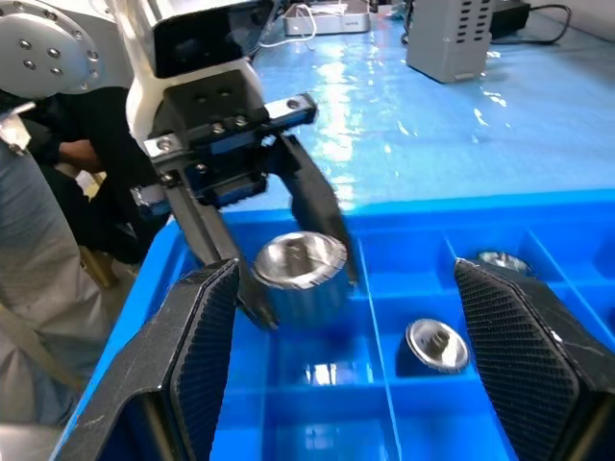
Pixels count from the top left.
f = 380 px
### Estimate depth: the point at <371, 443>.
Roughly 16.8 centimetres.

### What's the length of the vector from the point at <296, 249> to the point at <519, 139>?
Roughly 38.4 centimetres.

### Looking at this photo, what's the depth of the point at <519, 251>?
Roughly 23.9 centimetres.

### The point at <431, 264> to the point at <519, 251>, how far?
Roughly 5.6 centimetres.

### Tell me how far it is between the point at <371, 443> and the point at <411, 111>.
Roughly 43.3 centimetres.

### The point at <431, 264> or the point at <564, 374>, farther from camera?
The point at <431, 264>.

### Work out how far the point at <519, 139> is from the camera's viewpoint.
Roughly 41.8 centimetres.

### How far back from the point at <296, 249> is the point at <411, 111> along the optical axis?
Roughly 35.3 centimetres.

